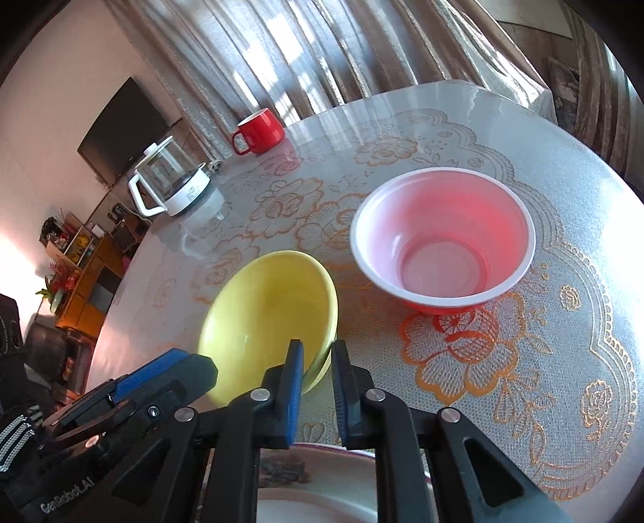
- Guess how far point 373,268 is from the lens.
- The distance from the camera to point 373,268 is 0.133 metres.
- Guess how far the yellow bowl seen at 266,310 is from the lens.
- The distance from the camera to the yellow bowl seen at 266,310 is 0.191 metres.
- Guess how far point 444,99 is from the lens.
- The distance from the camera to point 444,99 is 0.343 metres.
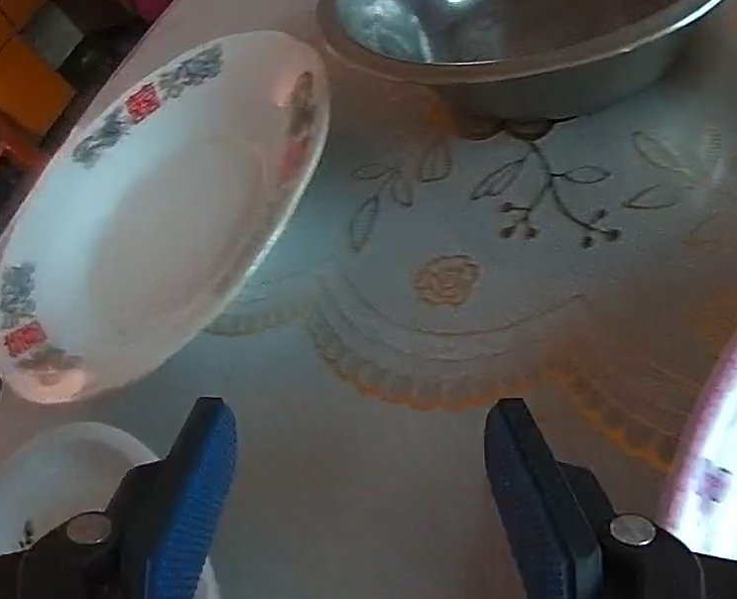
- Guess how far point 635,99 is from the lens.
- The distance from the camera to point 635,99 is 0.198 metres.
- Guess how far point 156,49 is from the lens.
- The distance from the camera to point 156,49 is 0.428 metres.
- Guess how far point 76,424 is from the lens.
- The distance from the camera to point 76,424 is 0.198 metres.
